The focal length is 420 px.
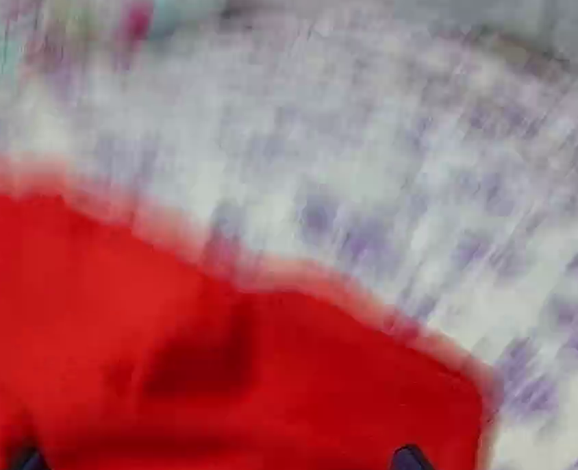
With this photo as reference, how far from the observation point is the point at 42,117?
1.077 ft

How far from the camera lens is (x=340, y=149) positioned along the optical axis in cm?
32.7

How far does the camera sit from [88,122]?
32.1 cm

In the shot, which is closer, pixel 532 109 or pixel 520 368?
pixel 520 368

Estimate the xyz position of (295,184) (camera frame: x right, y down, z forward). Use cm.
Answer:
(0.5, -3.2, 26.4)

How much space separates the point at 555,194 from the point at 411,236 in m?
0.24

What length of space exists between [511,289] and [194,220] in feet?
0.61

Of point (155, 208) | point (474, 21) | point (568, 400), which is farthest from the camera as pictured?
point (474, 21)

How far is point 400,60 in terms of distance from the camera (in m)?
0.56

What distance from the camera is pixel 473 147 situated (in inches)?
16.32

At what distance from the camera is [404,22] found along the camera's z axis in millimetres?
601

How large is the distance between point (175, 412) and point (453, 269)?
0.18m

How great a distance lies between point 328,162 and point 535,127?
38.3 centimetres

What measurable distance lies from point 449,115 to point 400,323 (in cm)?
38.8

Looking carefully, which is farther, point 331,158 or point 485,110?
point 485,110

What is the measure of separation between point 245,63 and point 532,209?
393 millimetres

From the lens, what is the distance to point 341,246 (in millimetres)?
217

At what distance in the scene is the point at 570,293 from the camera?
9.26 inches

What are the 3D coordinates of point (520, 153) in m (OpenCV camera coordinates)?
(0.275, -0.111, 0.440)

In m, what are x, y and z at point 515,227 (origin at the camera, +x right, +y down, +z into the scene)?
(0.173, -0.015, 0.288)

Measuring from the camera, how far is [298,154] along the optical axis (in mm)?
305

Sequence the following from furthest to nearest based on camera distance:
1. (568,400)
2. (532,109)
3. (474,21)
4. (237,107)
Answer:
(474,21)
(532,109)
(237,107)
(568,400)

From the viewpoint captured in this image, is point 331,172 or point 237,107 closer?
point 331,172
